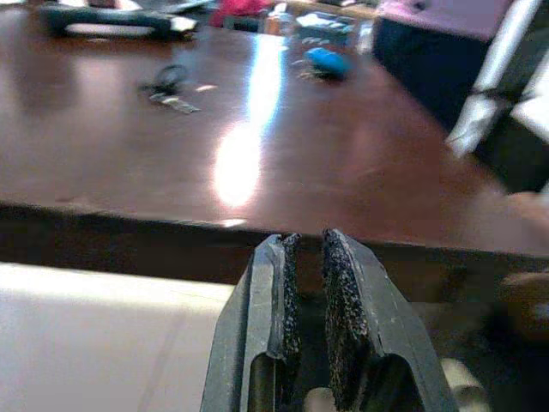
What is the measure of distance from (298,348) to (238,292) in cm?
1.9

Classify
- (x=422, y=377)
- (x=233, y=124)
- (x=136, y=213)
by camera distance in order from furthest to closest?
(x=233, y=124)
(x=136, y=213)
(x=422, y=377)

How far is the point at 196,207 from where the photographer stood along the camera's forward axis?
0.263 meters

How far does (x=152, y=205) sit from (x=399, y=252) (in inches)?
7.48

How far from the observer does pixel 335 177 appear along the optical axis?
1.077 ft

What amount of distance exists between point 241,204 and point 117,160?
12.2 centimetres

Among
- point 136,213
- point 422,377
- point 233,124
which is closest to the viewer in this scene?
point 422,377

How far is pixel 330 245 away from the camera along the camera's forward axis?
0.333ft

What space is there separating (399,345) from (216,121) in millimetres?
359

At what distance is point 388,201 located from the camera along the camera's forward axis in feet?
1.011

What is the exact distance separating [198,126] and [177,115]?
3.5cm

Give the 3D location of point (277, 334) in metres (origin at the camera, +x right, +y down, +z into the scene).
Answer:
(0.001, 0.027, 0.070)

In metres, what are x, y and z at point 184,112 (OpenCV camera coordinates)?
(-0.105, -0.103, 0.403)

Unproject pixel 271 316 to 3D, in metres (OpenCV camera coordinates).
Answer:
(-0.001, 0.024, 0.074)

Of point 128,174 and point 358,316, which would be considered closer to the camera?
point 358,316

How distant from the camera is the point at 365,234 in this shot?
0.865ft

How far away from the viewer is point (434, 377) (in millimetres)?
64

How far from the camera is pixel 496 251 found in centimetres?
27.2

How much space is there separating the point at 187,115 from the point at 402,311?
0.365 meters

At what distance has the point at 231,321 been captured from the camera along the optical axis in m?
0.075

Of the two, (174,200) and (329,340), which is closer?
(329,340)

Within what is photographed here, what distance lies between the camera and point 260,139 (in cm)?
37.3

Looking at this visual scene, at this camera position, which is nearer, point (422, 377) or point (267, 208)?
point (422, 377)
